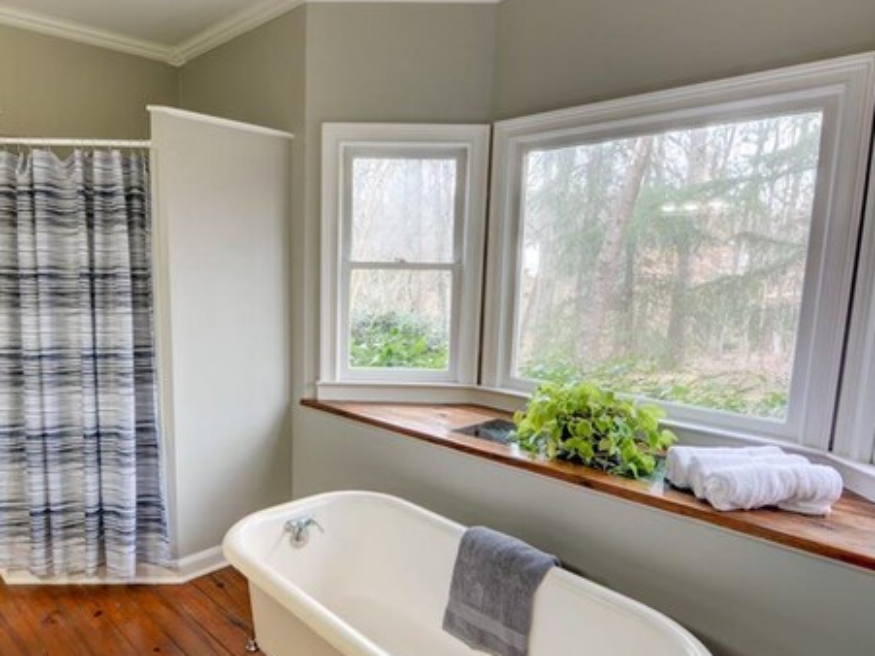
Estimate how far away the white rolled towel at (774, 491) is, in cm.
156.9
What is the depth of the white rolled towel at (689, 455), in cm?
171.3
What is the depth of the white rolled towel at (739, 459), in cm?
165.2
